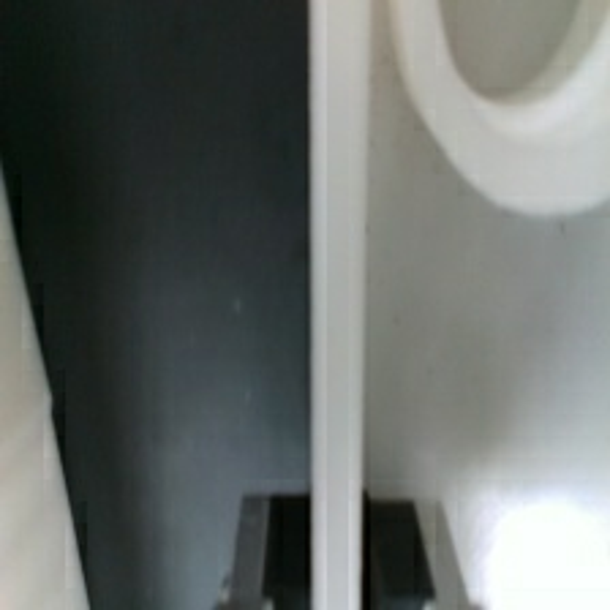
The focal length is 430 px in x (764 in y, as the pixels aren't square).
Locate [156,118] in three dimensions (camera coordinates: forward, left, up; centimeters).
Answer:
(9.3, 3.3, 2.2)

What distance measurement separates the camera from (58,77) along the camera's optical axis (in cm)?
9.5

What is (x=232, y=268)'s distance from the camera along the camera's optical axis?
95 millimetres

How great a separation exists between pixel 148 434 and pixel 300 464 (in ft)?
0.125

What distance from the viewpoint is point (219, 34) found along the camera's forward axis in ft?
0.288

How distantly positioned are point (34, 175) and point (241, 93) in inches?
2.02

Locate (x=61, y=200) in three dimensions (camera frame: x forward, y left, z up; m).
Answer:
(0.100, 0.057, 0.013)

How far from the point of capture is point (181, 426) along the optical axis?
0.104 meters

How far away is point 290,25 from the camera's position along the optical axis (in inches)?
3.35

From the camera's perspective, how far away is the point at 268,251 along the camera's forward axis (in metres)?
0.093

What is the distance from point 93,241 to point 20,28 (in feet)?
0.099

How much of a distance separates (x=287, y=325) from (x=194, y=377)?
0.079 ft

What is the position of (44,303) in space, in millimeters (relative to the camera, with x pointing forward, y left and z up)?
(105, 64, 0)

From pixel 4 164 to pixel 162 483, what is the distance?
0.184ft

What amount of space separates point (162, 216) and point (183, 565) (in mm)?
50

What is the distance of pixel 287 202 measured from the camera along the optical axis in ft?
0.298

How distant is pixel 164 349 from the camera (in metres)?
0.102

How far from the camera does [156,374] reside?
0.103 meters
